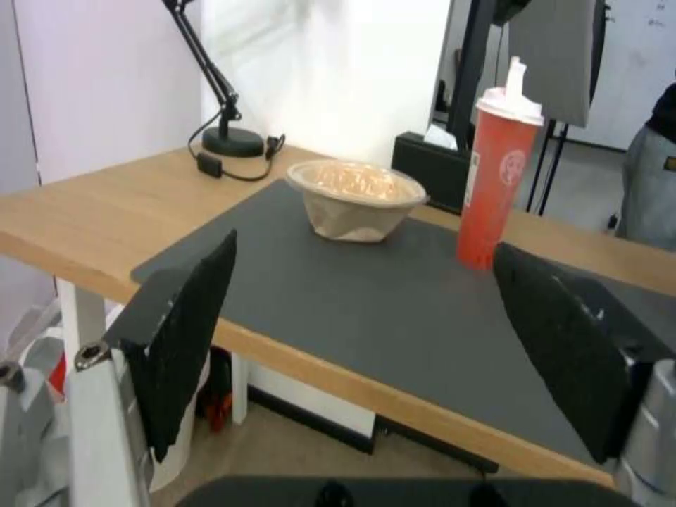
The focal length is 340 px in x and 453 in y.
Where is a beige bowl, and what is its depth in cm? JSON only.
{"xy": [358, 201], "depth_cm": 44.6}
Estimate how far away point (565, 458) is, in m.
0.263
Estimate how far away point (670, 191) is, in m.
1.078
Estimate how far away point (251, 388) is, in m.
1.328
